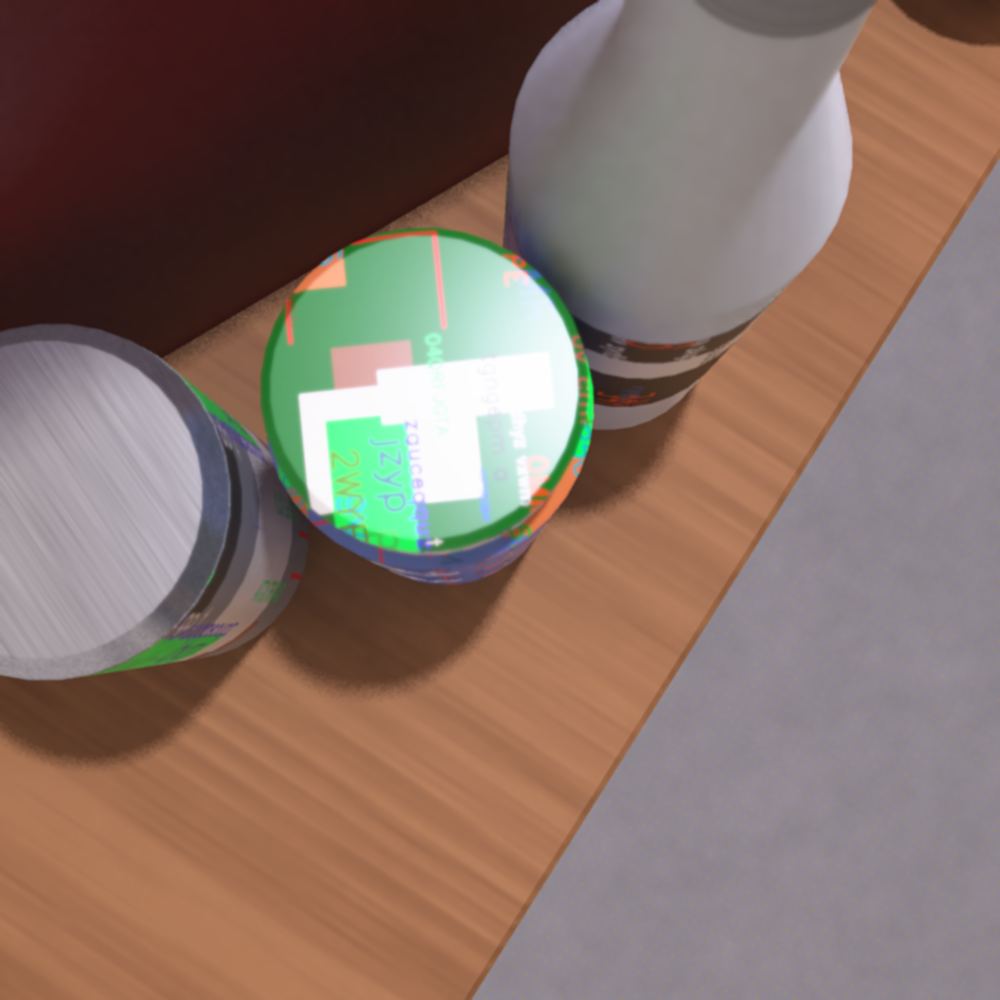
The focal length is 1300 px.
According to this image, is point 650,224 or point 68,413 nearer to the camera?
point 650,224

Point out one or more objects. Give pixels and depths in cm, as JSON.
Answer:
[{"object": "jar", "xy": [427, 402], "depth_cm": 21.7}]

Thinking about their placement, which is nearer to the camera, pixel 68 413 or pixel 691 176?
pixel 691 176

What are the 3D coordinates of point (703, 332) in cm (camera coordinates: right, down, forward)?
(3.8, -3.1, 24.0)

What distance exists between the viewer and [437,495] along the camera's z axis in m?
0.215

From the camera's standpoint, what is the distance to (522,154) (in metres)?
0.221

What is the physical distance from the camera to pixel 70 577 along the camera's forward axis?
0.769 feet

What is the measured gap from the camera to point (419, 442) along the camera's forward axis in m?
0.216

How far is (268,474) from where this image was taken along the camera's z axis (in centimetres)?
29.7

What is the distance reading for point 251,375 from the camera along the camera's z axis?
36.1 cm

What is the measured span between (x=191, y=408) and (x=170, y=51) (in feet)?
0.205

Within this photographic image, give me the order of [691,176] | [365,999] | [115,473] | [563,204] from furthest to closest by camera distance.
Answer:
1. [365,999]
2. [115,473]
3. [563,204]
4. [691,176]

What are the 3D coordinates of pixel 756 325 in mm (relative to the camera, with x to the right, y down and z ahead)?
(72, -49, 365)

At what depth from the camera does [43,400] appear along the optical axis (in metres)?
0.237

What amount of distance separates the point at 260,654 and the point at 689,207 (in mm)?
203

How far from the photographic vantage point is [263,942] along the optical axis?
1.142 feet

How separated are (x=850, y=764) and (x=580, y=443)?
1.005 metres

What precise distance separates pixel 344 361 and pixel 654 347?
0.065 metres
